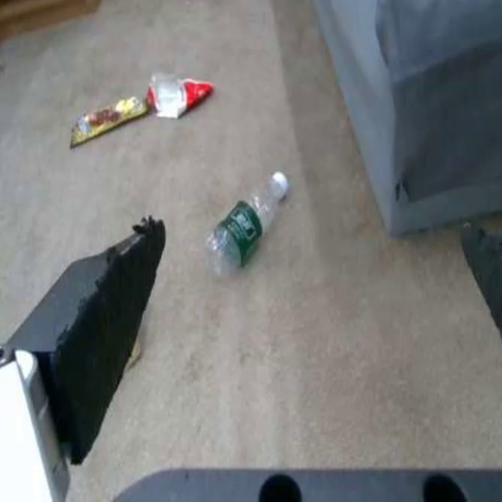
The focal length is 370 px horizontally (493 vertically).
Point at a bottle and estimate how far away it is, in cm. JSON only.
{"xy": [243, 226], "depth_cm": 57.6}
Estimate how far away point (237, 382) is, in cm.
49.9
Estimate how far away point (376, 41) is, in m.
0.39
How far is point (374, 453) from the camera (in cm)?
42.3
